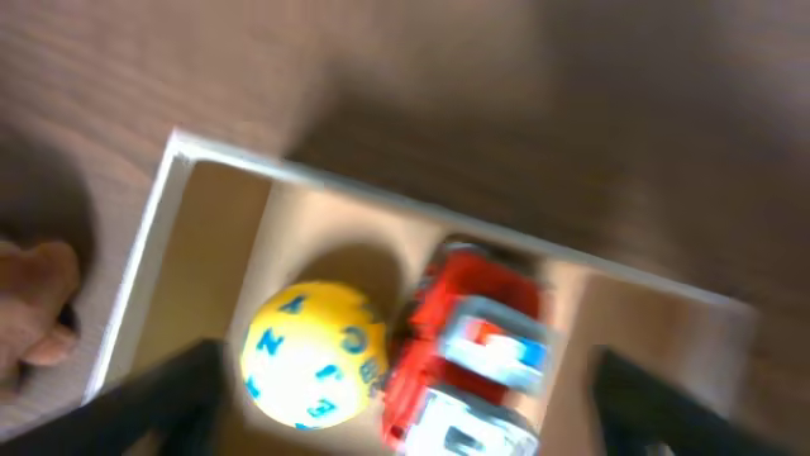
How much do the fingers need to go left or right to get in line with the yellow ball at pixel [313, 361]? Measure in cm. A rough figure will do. Should be 4 cm to the left.
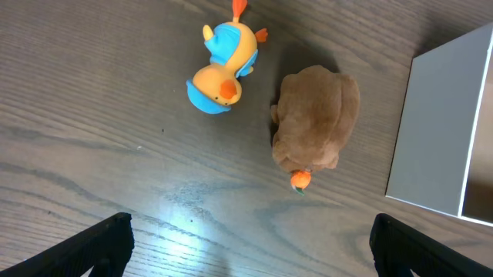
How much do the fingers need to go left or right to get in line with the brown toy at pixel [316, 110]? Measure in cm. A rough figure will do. Should be 6 cm to the right.
